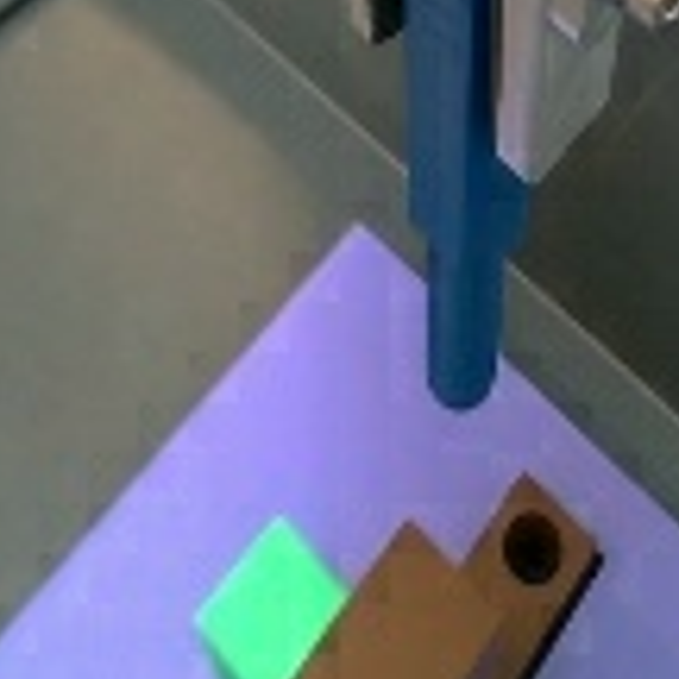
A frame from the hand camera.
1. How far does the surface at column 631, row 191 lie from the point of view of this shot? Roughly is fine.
Close to 15 inches.
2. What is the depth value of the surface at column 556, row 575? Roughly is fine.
Approximately 12 inches.
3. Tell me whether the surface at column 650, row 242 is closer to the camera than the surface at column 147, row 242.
Yes.
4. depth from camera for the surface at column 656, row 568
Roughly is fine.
12 inches, roughly.
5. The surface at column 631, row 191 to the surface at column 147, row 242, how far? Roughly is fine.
8 inches or so.
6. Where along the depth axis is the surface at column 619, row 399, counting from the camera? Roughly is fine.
It's about 16 inches away.
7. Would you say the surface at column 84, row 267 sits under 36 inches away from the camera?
Yes.
